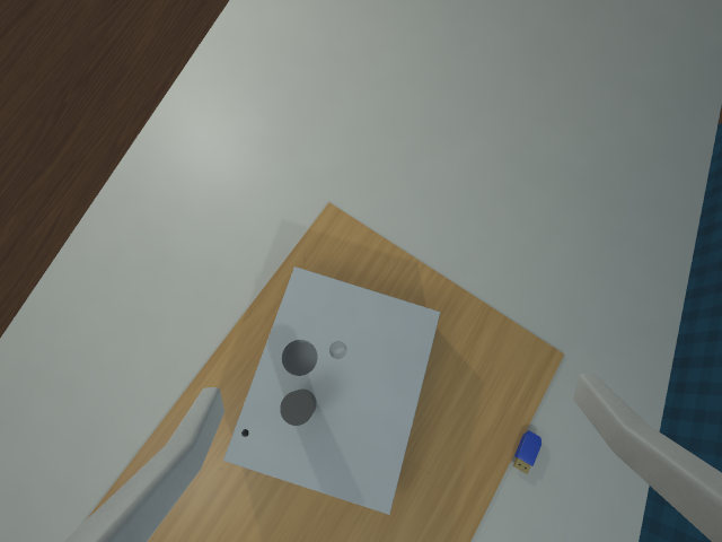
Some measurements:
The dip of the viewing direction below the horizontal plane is 74°.
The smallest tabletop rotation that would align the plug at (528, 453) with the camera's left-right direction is 60°.
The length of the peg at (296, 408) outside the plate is 5cm.
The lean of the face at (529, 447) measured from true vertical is 89°.
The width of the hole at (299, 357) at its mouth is 3cm.
